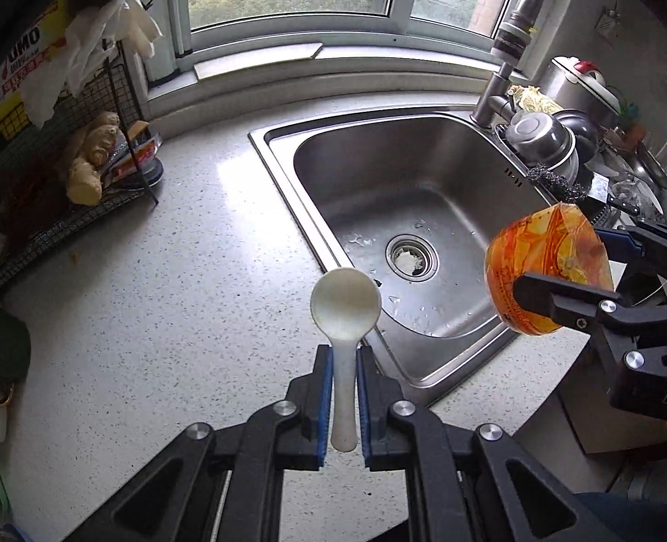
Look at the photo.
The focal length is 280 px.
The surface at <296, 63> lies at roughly 0.342 meters from the camera.
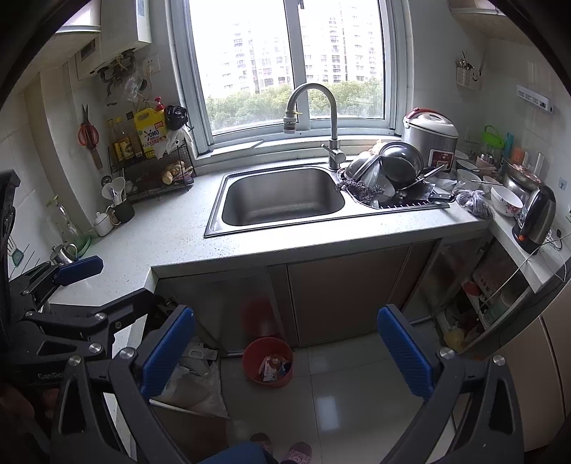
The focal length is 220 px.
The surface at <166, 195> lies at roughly 0.767 meters from the camera.
